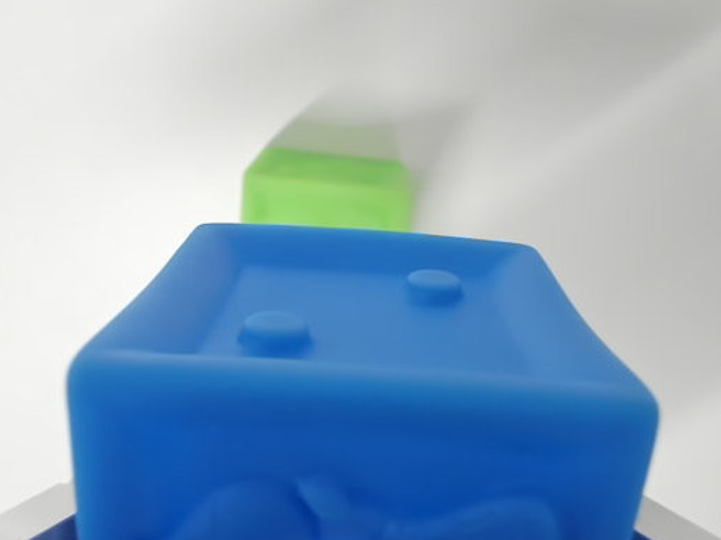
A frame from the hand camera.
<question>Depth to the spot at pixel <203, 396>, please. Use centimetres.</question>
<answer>6.9 cm</answer>
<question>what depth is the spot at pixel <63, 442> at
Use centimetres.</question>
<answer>31.7 cm</answer>
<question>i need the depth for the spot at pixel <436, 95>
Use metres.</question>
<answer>0.265 m</answer>
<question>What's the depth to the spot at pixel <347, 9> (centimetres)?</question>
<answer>25.5 cm</answer>
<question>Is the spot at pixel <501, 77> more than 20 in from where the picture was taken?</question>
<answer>no</answer>
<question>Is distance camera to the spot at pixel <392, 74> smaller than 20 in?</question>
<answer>yes</answer>
